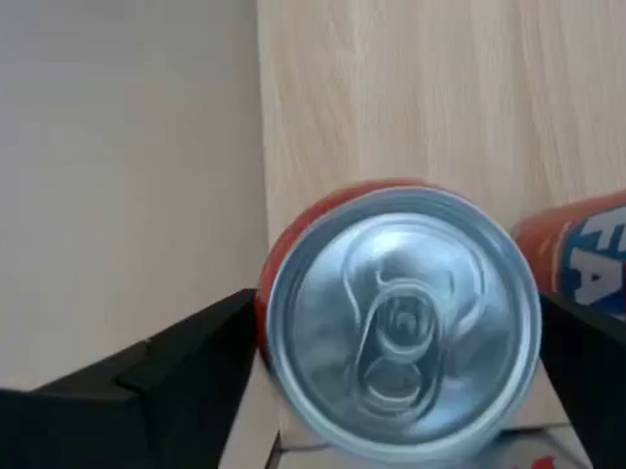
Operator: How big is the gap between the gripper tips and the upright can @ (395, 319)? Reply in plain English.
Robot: The distance from the fingertips to the upright can @ (395, 319) is 2.1 centimeters.
